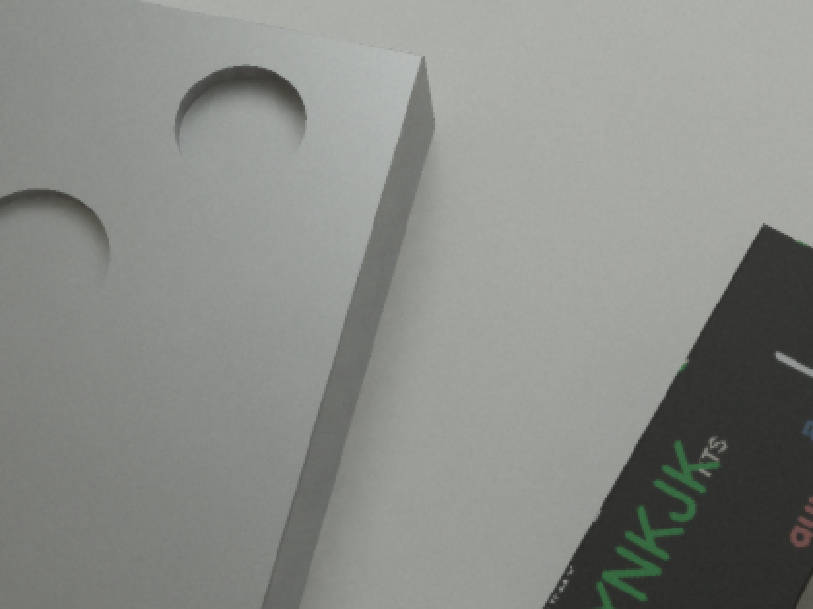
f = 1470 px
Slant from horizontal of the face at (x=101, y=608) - 0°
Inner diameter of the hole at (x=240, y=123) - 3cm
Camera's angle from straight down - 22°
